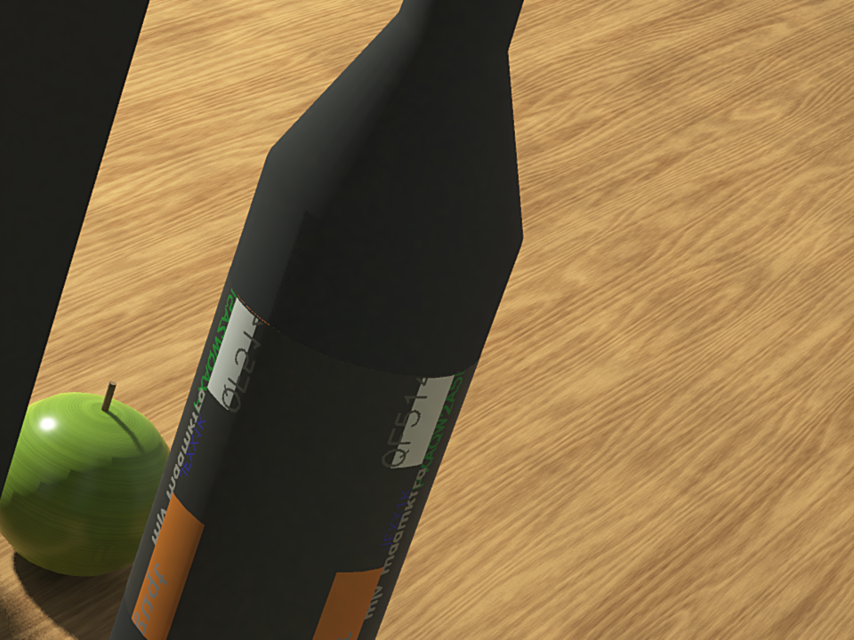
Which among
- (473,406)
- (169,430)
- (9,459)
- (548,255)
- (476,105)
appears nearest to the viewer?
(9,459)

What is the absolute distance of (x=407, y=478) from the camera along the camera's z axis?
78.5 cm

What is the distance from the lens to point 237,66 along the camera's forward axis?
4.541ft

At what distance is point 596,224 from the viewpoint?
1.348 meters

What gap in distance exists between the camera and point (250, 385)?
2.528ft

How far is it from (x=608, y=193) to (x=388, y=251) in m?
0.658

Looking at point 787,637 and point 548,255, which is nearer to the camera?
point 787,637

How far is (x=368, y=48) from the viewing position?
0.759m

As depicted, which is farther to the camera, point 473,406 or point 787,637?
point 473,406

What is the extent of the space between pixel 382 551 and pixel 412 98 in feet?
0.448

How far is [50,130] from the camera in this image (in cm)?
55.7

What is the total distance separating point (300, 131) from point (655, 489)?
0.383 meters

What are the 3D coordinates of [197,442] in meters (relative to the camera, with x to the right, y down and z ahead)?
(-0.066, 0.035, 0.789)

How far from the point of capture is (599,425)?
1142mm

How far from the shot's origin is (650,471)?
1.118m

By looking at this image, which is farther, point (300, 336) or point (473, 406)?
point (473, 406)

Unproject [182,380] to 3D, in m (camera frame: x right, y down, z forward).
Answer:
(-0.093, 0.023, 1.056)

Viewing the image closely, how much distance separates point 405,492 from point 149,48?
62.1cm

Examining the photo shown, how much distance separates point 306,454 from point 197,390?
43 mm

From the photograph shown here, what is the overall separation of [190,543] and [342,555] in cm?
4.4

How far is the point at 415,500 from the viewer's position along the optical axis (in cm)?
79.5

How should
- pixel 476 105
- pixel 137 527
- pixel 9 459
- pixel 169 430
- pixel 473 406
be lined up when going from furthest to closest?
pixel 473 406 > pixel 169 430 > pixel 137 527 > pixel 476 105 > pixel 9 459

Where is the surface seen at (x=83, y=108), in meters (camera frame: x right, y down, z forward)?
(-0.069, -0.043, 0.558)
